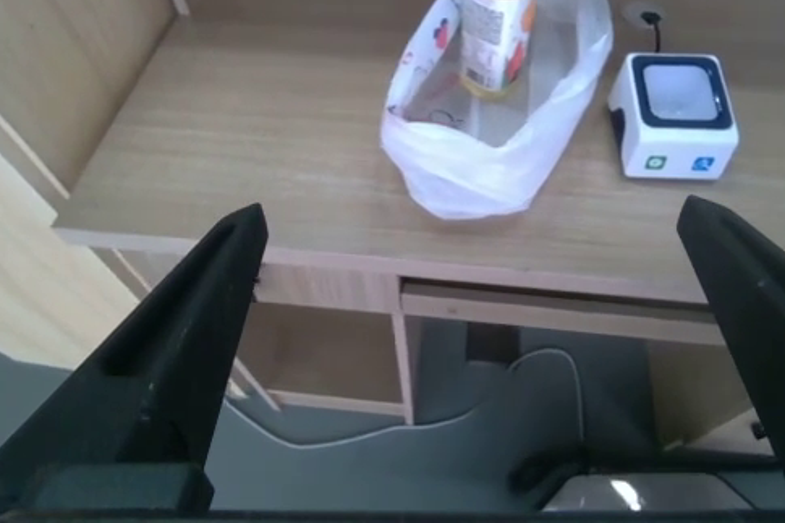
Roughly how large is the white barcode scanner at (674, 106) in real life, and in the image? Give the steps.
Real size ≈ 12.4 cm
Edge pixels: (674, 55), (674, 178)
Size in the image = 178 - 55 = 123 px
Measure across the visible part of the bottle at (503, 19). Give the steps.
Real size ≈ 6.9 cm
Edge pixels: (463, 16), (533, 22)
Size in the image = √((533 - 463)² + (22 - 16)²) = 70 px
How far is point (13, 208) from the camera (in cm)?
56.4
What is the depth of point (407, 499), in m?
1.037
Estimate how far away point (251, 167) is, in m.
0.541
